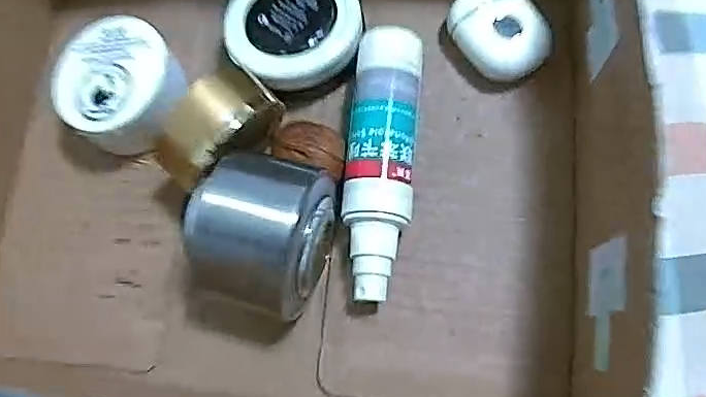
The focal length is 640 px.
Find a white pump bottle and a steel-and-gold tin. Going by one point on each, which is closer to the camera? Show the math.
White pump bottle: pixel (381, 156), depth ≈ 29.4 cm
Steel-and-gold tin: pixel (249, 217), depth ≈ 25.8 cm
Comparison: 25.8 < 29.4
Closer: steel-and-gold tin
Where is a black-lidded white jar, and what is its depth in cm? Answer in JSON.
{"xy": [293, 24], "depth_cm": 32.0}
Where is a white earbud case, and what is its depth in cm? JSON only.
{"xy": [496, 29], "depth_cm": 31.8}
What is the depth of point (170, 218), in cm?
32.6
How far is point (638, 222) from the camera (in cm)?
22.2
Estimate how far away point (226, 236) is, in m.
0.260
